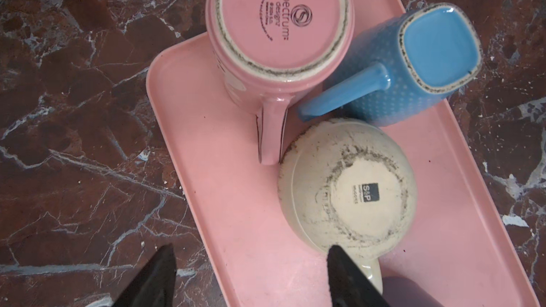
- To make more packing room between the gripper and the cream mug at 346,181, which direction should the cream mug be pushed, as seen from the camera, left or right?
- right
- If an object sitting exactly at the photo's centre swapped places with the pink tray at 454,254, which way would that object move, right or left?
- right
